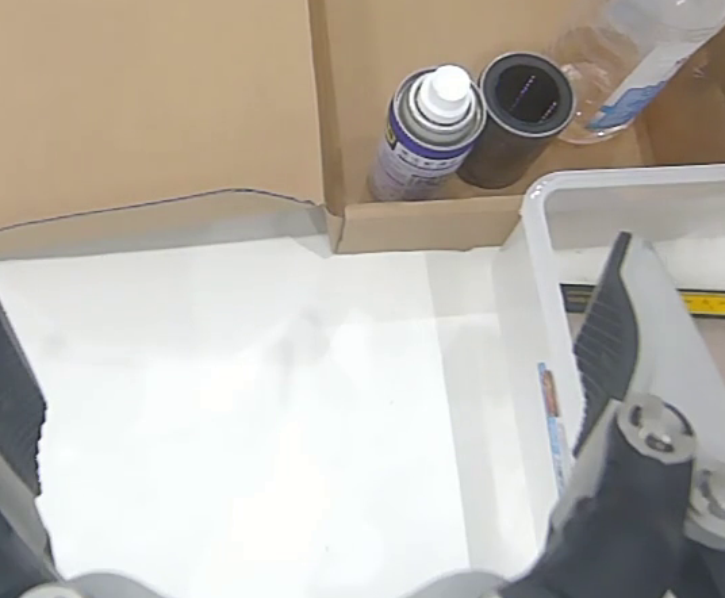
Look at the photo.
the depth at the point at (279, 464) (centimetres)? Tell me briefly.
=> 35 cm from the camera.
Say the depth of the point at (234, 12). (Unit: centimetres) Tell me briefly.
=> Around 34 cm.
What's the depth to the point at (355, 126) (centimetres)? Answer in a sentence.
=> It's about 39 cm away.
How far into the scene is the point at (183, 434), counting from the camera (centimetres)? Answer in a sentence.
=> I'd estimate 34 cm.
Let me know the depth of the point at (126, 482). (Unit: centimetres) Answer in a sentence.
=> The camera is 34 cm from the point at (126, 482).
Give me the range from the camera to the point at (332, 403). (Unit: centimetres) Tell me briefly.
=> About 36 cm from the camera.
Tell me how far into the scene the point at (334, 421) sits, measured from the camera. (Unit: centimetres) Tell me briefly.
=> Depth: 36 cm.
